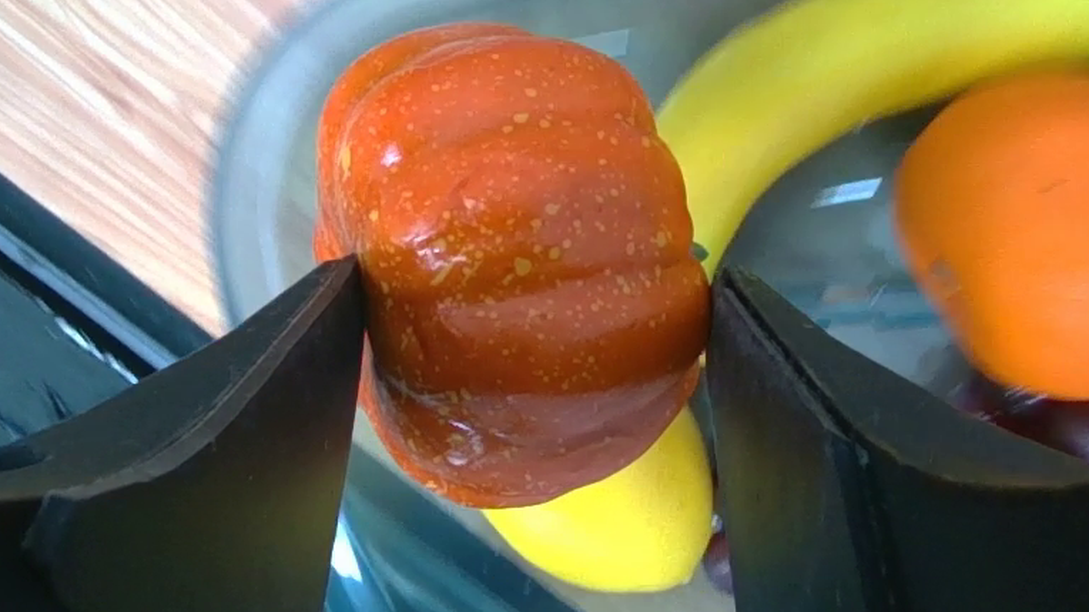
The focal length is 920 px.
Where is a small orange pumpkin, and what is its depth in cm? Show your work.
Pixel: (505, 213)
Endpoints: (367, 299), (685, 206)
Size in the image = sqrt((685 - 367)^2 + (299 - 206)^2) = 331 px
Physical size ≈ 4.8 cm
Depth = focal length * physical size / size in the image = 920 * 4.8 / 331 = 13.3 cm
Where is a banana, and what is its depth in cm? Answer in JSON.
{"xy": [999, 3], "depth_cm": 20.9}
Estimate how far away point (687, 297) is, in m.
0.13
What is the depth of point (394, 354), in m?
0.13
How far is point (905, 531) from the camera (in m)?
0.06
